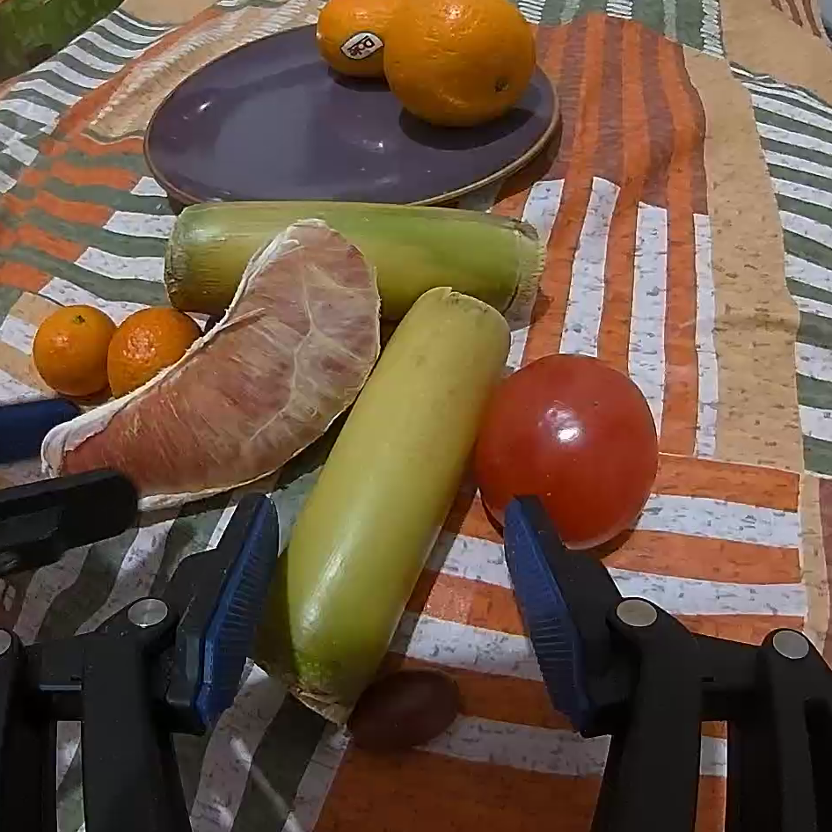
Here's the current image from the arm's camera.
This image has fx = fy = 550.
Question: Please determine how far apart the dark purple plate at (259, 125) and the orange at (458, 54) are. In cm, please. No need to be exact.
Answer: 11

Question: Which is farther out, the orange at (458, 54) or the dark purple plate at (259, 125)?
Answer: dark purple plate

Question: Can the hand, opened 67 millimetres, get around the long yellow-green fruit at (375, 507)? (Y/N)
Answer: Y

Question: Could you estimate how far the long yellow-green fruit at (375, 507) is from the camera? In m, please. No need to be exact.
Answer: 0.12

